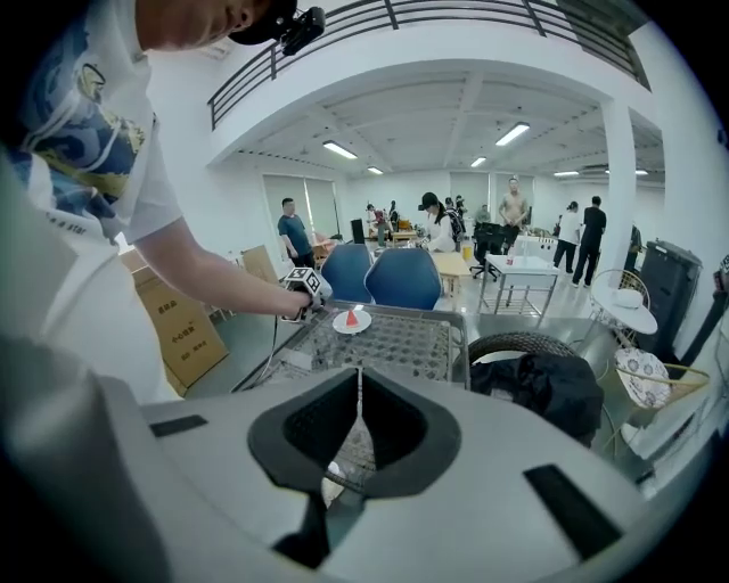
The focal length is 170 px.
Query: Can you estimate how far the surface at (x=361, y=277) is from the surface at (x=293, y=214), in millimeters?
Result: Around 2147 mm
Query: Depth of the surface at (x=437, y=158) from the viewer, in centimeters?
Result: Around 414.5 cm
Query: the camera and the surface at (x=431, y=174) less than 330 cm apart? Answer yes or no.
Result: No
